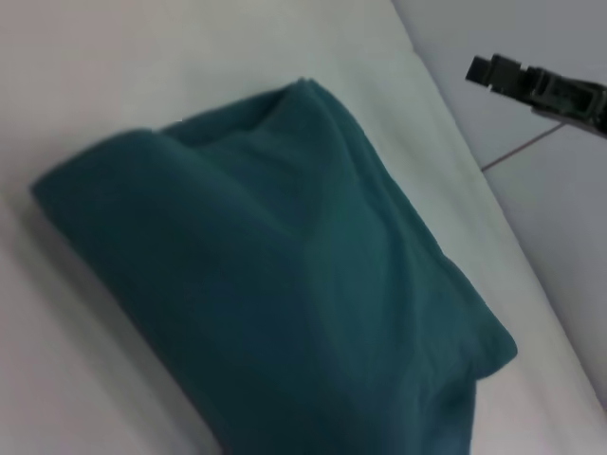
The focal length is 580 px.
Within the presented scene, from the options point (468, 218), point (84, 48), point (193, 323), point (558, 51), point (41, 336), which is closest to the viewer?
point (41, 336)

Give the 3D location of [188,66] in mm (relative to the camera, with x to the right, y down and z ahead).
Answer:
(-63, -96, 337)

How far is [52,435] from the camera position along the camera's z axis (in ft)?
0.584

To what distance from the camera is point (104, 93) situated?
0.880 ft

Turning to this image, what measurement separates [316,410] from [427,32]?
2.393 ft

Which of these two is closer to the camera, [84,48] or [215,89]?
[84,48]

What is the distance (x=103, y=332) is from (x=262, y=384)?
0.200ft

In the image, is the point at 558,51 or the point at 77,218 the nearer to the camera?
the point at 77,218

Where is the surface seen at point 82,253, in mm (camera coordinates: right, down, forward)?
(-79, 8, 213)

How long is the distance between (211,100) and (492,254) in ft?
1.398

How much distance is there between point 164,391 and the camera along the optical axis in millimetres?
219

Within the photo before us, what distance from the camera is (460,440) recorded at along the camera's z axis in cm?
32.7

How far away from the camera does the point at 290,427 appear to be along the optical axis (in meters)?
0.222

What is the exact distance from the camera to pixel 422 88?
0.749 meters

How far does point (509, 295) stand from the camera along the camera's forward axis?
0.630 metres

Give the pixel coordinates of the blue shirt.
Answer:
(285, 275)

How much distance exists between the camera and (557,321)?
2.428ft

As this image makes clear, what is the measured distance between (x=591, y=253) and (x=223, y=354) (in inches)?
25.53
